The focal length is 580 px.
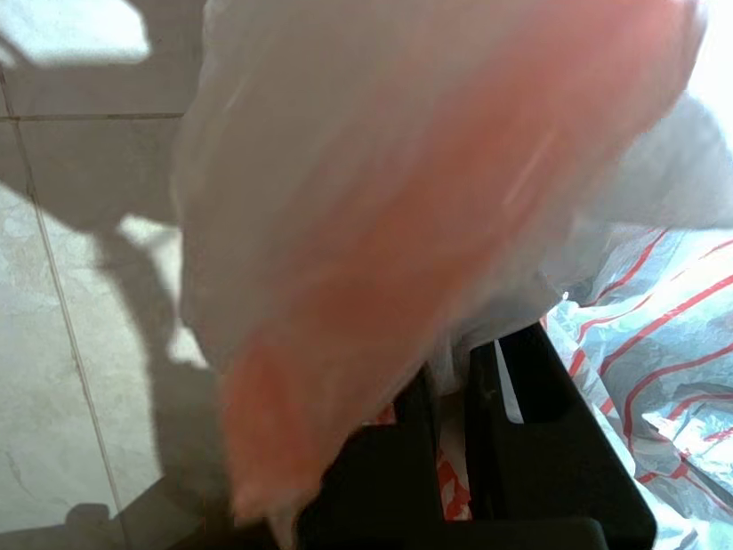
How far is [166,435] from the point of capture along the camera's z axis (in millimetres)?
470

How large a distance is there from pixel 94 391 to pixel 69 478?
92mm

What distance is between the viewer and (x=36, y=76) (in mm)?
331

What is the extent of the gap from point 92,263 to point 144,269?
0.107ft

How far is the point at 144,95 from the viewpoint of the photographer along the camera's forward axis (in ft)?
1.138

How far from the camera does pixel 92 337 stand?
0.417 metres

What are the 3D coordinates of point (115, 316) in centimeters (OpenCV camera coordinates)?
(-17.8, 2.9, 41.2)

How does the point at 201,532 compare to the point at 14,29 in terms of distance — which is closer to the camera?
the point at 14,29

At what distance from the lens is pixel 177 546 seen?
1.737ft

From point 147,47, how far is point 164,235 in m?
0.119

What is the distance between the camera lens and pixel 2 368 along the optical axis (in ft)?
1.363

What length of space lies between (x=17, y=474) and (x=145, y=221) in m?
0.246

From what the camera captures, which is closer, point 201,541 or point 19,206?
point 19,206

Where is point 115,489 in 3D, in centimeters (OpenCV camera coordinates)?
(-21.0, 17.9, 48.6)

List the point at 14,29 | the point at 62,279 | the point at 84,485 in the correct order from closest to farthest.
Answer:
the point at 14,29 < the point at 62,279 < the point at 84,485

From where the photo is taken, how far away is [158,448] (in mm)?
474

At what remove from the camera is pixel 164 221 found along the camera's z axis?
0.386 meters

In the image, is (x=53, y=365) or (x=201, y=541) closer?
(x=53, y=365)

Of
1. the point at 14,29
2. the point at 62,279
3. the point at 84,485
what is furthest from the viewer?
the point at 84,485

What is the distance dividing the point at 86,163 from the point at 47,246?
0.064 m

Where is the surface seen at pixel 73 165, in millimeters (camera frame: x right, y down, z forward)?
(-180, -67, 358)

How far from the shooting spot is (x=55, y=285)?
1.291 feet

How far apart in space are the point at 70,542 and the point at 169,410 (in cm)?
16.6
